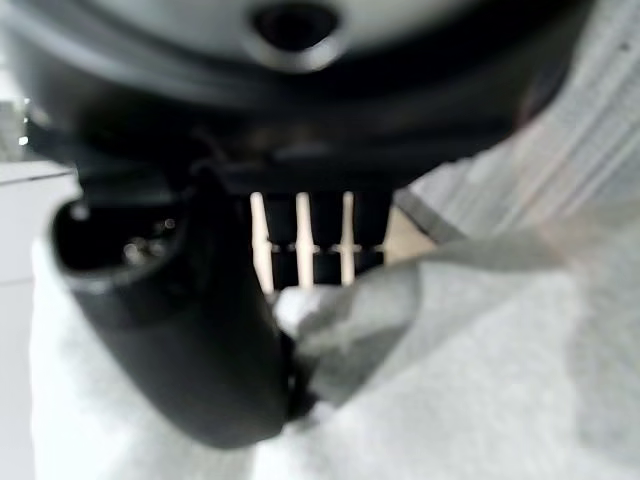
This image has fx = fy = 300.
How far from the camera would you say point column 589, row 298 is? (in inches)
Approximately 4.0 inches.
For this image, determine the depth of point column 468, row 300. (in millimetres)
The depth is 112 millimetres.
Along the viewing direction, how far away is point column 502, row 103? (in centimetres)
Roughly 5.4 centimetres from the viewpoint.
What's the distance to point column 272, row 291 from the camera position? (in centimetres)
Point column 272, row 291 sits about 16.1 centimetres away.
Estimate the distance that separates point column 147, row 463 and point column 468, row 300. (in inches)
Roughly 4.9 inches.
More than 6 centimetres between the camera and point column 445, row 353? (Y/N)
Y
